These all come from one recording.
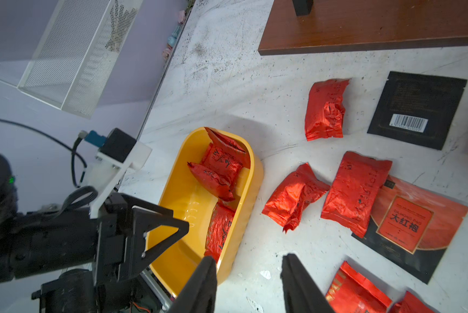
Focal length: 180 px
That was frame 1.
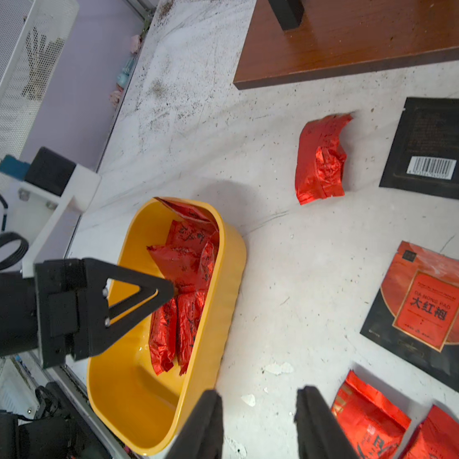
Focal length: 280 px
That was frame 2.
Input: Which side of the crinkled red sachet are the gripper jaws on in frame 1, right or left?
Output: left
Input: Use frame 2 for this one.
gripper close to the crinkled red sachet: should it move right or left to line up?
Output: right
